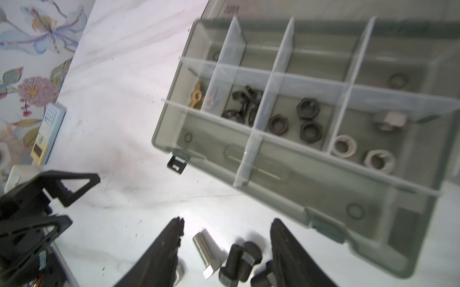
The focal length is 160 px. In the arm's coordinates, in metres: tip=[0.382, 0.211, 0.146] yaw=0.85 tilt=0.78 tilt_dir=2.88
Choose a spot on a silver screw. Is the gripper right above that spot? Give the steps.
Silver screw: at (211, 262)
Where the gripper would land: (262, 197)
Error right in the image ≈ -0.067 m
Error up in the image ≈ -0.077 m
Image right, in the arm's axes = (cos(yaw), sin(yaw)) = (cos(0.85), sin(0.85)) = (0.660, 0.751)
Image up, in the arm's axes = (-sin(yaw), cos(yaw)) = (-0.751, 0.660)
Move = error right × image right + error up × image up = -0.067 × (0.660, 0.751) + (-0.077) × (-0.751, 0.660) = (0.014, -0.101) m
Goal = tip + move = (0.382, 0.211) + (0.014, -0.101) = (0.396, 0.110) m
Distance to move = √(0.014² + (-0.101)²) = 0.102 m
Lined up (within 0.02 m)? 0.102 ≥ 0.02, so no
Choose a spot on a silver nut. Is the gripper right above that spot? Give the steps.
Silver nut: at (379, 159)
Where the gripper would land: (262, 197)
Error right in the image ≈ 0.125 m
Error up in the image ≈ 0.042 m
Image right, in the arm's axes = (cos(yaw), sin(yaw)) = (cos(0.85), sin(0.85)) = (0.660, 0.751)
Image up, in the arm's axes = (-sin(yaw), cos(yaw)) = (-0.751, 0.660)
Move = error right × image right + error up × image up = 0.125 × (0.660, 0.751) + 0.042 × (-0.751, 0.660) = (0.051, 0.122) m
Goal = tip + move = (0.382, 0.211) + (0.051, 0.122) = (0.433, 0.333) m
Distance to move = √(0.051² + 0.122²) = 0.132 m
Lined up (within 0.02 m)? 0.132 ≥ 0.02, so no
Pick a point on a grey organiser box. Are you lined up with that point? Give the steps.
Grey organiser box: at (333, 62)
Where the gripper would land: (262, 197)
Error right in the image ≈ 0.099 m
Error up in the image ≈ 0.157 m
Image right, in the arm's axes = (cos(yaw), sin(yaw)) = (cos(0.85), sin(0.85)) = (0.660, 0.751)
Image up, in the arm's axes = (-sin(yaw), cos(yaw)) = (-0.751, 0.660)
Move = error right × image right + error up × image up = 0.099 × (0.660, 0.751) + 0.157 × (-0.751, 0.660) = (-0.053, 0.178) m
Goal = tip + move = (0.382, 0.211) + (-0.053, 0.178) = (0.329, 0.389) m
Distance to move = √((-0.053)² + 0.178²) = 0.186 m
Lined up (within 0.02 m)? 0.186 ≥ 0.02, so no
